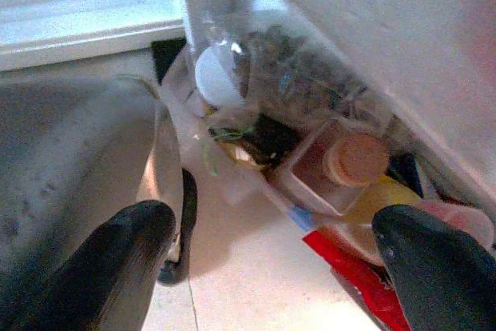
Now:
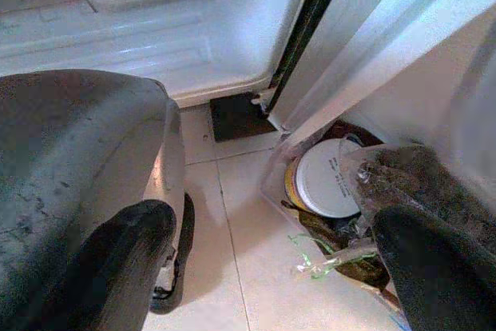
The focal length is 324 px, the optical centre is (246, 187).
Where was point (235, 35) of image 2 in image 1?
out of view
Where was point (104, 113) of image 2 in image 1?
moved
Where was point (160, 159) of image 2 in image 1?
moved
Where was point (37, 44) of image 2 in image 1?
out of view
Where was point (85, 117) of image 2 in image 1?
moved
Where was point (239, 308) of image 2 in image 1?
hidden
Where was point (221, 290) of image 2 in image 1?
hidden
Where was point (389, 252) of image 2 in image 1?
on the gripper
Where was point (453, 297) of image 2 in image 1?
on the gripper
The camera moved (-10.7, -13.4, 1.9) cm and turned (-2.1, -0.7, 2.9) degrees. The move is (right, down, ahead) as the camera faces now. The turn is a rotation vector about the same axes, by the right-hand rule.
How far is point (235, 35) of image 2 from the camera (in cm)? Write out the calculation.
Match in image 1: out of view, so can't triangulate
Depth by eye ≈ 39.1 cm
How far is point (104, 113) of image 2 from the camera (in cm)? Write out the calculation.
Match in image 1: it moved, so can't triangulate
Depth by eye ≈ 13.1 cm
